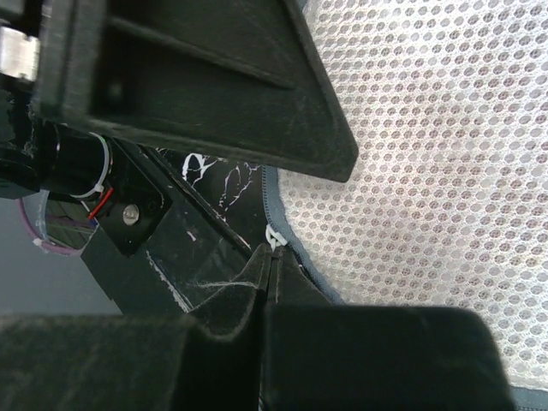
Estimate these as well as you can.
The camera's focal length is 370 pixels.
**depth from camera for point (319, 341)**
3 cm

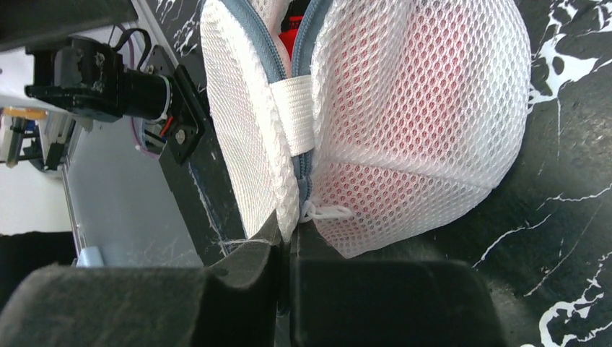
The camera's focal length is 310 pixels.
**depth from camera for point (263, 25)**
10 cm

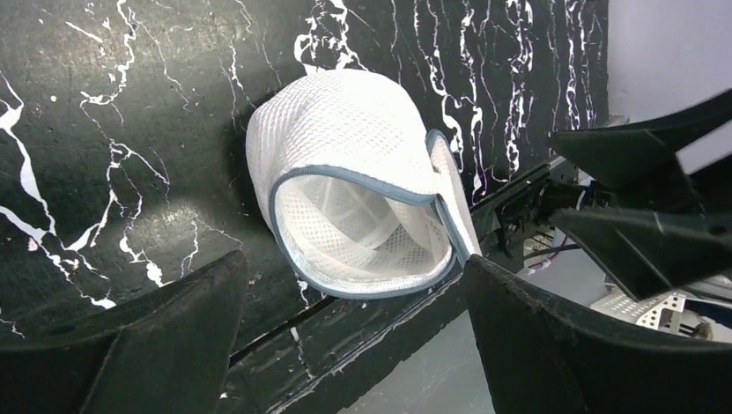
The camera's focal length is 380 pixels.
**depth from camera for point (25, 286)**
21 cm

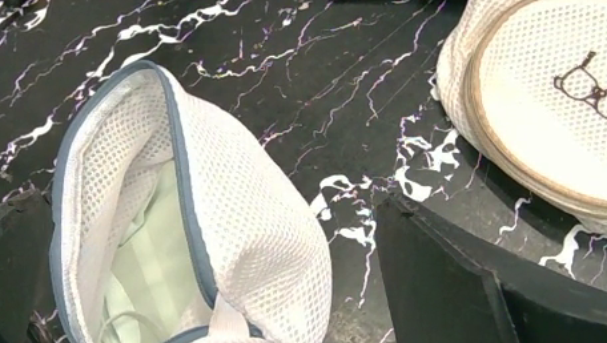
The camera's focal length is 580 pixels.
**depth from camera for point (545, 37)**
42 cm

